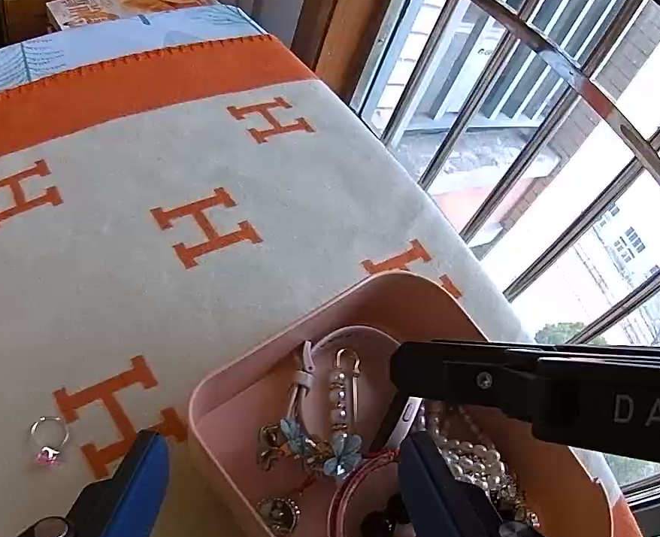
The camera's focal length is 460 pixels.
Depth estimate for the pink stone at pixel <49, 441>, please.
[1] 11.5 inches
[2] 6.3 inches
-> 2
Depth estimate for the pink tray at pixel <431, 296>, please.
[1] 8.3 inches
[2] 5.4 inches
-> 1
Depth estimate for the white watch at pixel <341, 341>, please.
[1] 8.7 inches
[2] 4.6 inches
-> 1
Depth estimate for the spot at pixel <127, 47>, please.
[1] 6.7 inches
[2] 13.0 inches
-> 2
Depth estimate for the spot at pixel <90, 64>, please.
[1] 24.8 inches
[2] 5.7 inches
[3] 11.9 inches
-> 3
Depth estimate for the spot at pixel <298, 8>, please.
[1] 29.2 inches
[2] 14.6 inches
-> 1
